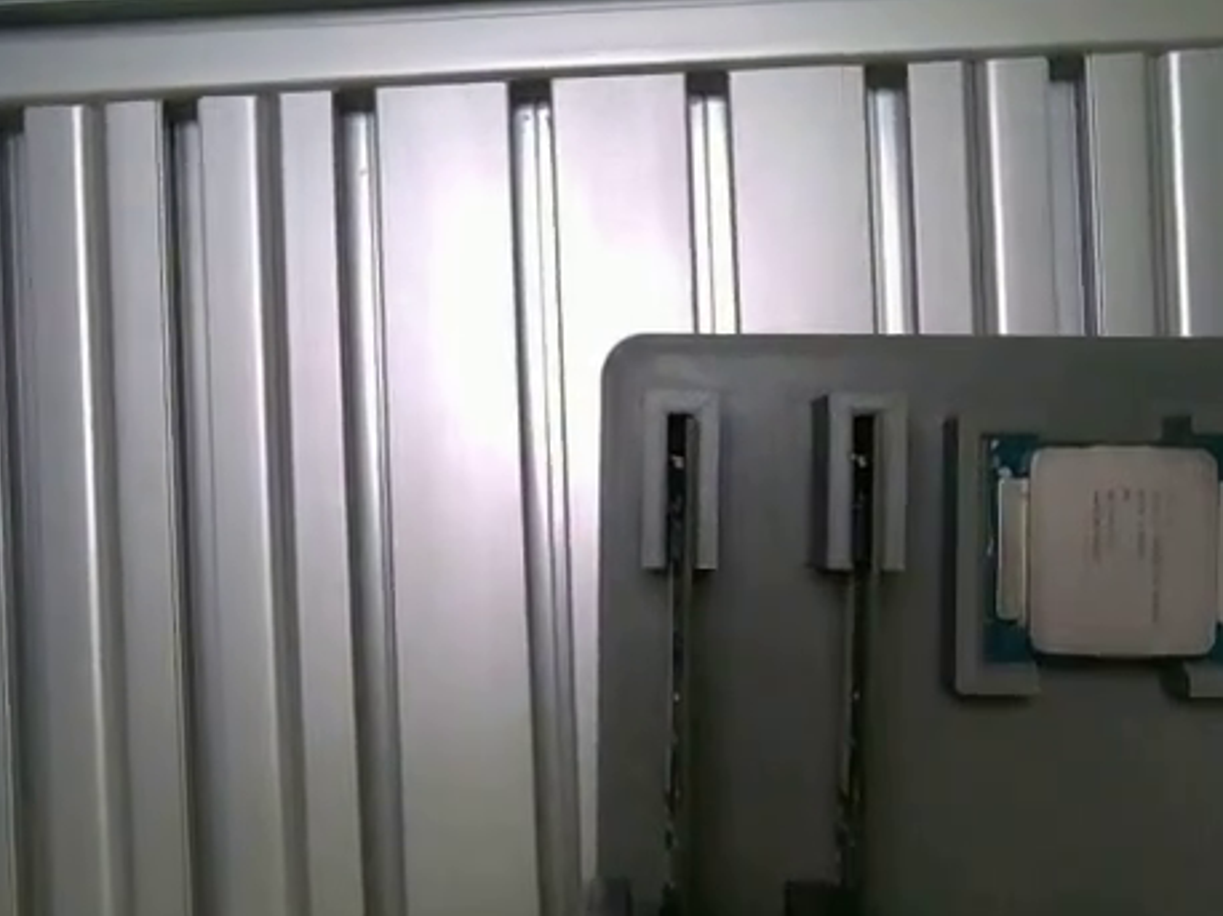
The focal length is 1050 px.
Give me the range from the camera to the grey parts tray. Tell me briefly.
8.7 in from the camera.

Give me the range from the camera to the square silver processor chip. Tell me briefly.
8.2 in from the camera.

How wide should I open the fingers to get around the square silver processor chip? Tell me briefly.
Approximately 1.5 in.

